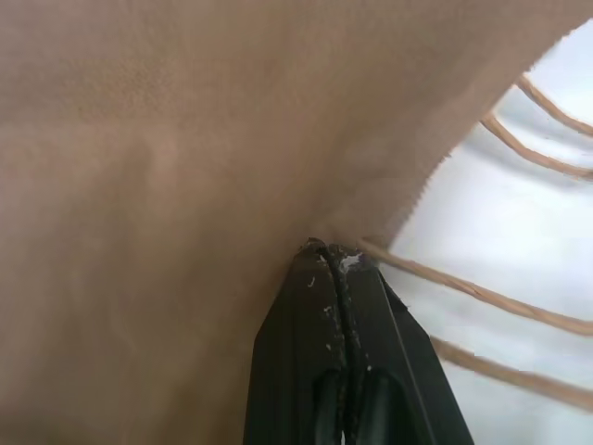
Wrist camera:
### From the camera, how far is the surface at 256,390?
about 59mm

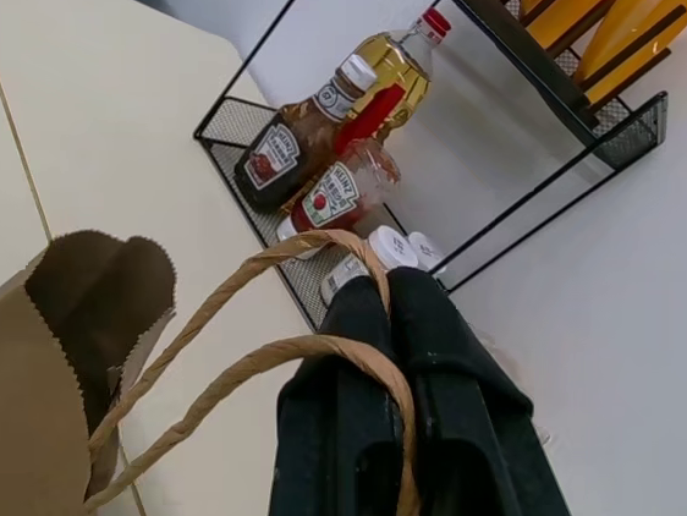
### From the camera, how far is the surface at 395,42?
about 504mm

